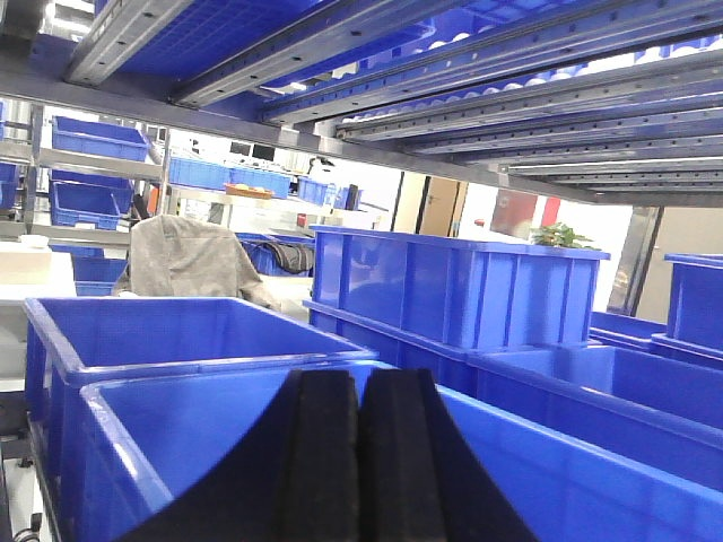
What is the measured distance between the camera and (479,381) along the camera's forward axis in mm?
737

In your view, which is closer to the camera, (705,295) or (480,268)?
(480,268)

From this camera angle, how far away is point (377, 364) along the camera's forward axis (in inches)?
25.14

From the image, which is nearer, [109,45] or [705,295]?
[109,45]

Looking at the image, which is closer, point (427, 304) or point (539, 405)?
point (539, 405)

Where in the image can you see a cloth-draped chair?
[186, 260]

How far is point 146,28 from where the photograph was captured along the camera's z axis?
0.55 metres

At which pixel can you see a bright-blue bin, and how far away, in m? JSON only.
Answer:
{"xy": [171, 453], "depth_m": 0.517}

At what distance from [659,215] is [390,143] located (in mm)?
780

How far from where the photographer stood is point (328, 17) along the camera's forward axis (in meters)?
0.48

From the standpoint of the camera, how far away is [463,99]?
0.81 m

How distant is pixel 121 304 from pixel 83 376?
0.41 m

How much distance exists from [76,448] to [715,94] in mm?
777

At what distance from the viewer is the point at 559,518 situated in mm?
423

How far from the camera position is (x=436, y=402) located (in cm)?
10.5

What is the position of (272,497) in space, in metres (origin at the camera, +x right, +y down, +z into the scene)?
(-0.010, 0.035, 0.078)

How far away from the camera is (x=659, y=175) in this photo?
116.1cm

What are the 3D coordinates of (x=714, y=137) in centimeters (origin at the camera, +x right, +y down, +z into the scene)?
(52.3, -15.4, 80.2)

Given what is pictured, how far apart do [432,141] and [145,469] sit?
88.5 centimetres
